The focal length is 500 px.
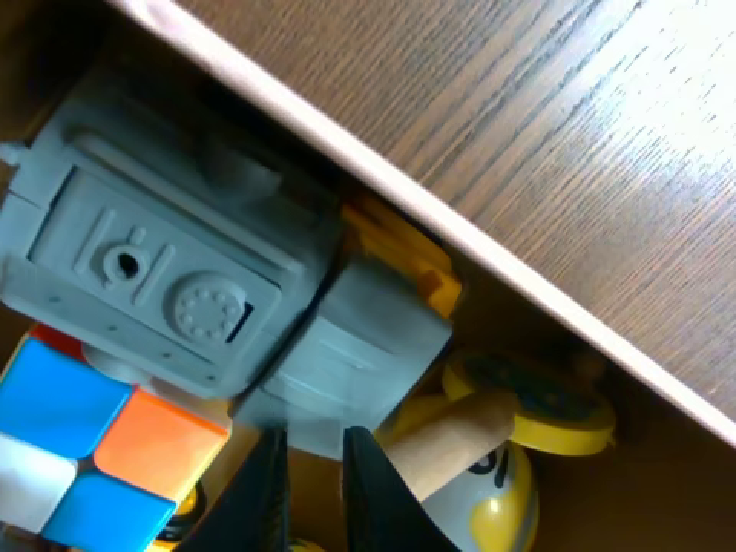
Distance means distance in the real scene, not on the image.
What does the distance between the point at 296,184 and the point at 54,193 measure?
0.040 m

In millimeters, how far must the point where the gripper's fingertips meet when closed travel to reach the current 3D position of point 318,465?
96

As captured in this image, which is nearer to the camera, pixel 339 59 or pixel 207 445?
pixel 207 445

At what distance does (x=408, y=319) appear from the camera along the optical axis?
93 mm

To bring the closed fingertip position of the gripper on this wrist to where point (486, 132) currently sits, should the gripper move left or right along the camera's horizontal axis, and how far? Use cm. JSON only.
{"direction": "right", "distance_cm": 4.6}

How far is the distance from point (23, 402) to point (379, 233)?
0.085 meters

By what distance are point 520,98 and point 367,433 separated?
113mm

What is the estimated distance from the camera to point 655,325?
19.5cm

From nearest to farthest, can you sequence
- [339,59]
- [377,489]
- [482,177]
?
[377,489] < [339,59] < [482,177]

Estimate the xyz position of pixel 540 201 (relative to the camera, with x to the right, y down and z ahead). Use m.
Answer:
(0.055, -0.024, 0.167)

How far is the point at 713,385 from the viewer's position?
0.212 meters

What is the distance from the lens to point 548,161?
0.534 feet

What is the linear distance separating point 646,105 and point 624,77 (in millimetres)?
12

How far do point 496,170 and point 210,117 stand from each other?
0.335 ft

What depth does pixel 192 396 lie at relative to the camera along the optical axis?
0.360 ft

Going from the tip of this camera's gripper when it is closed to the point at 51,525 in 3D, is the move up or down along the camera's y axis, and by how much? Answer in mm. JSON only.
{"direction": "down", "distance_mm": 27}

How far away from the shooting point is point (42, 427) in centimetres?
10.3

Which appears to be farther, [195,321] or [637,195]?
[637,195]

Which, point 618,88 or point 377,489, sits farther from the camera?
point 618,88

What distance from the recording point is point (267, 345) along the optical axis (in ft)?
0.290

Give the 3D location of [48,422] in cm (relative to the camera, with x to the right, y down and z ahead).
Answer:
(-7.1, 3.2, 10.3)

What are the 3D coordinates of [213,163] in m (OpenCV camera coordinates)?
(-0.025, -0.018, 0.078)

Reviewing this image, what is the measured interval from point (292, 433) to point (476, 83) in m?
0.112

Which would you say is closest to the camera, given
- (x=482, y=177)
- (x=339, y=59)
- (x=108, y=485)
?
(x=108, y=485)

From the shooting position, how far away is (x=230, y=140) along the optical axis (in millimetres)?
81

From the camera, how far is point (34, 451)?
105mm

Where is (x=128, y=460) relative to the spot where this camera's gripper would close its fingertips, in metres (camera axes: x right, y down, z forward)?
(-0.046, 0.009, 0.017)
